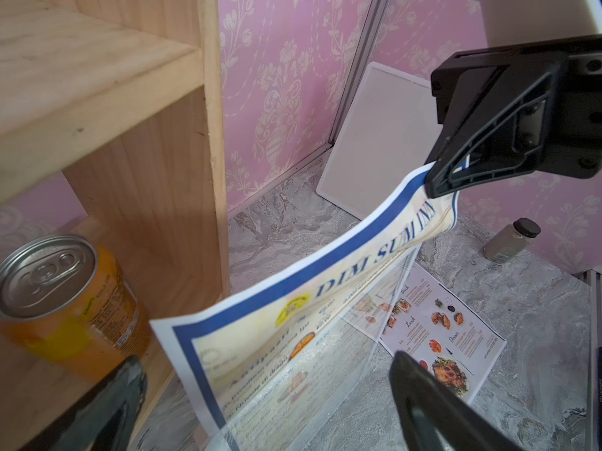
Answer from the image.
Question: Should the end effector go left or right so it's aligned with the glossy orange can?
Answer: It's left for the glossy orange can.

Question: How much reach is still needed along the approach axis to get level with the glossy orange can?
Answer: 0.040 m ahead.

